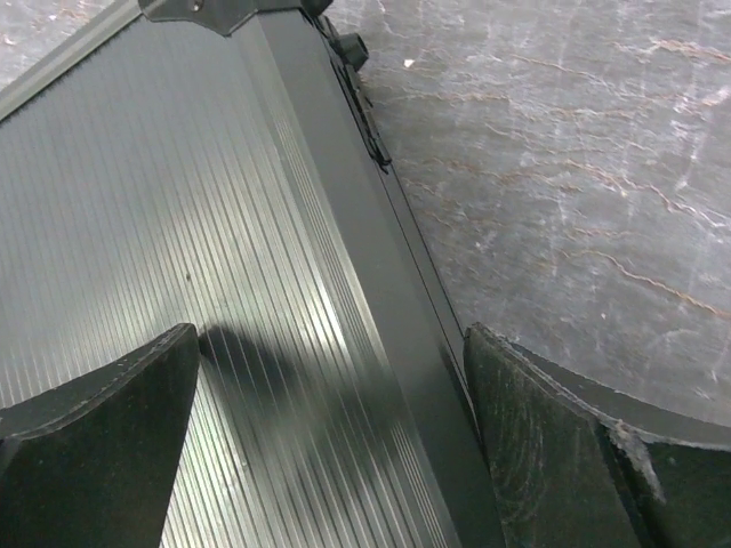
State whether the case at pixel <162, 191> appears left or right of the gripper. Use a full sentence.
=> To reach the case at pixel <162, 191>, the hand has to go left.
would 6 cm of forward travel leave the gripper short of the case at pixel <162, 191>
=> no
